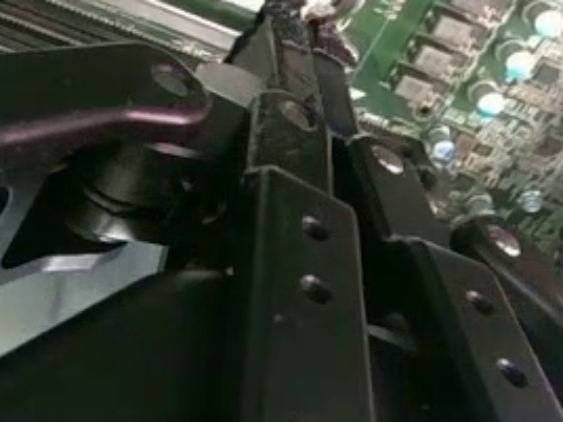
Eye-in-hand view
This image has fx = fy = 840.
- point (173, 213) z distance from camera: 112 mm
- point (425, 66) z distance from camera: 236 mm
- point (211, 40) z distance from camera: 233 mm
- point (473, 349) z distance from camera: 88 mm
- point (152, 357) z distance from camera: 76 mm
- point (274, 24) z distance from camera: 154 mm
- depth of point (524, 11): 233 mm
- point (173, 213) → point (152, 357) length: 39 mm
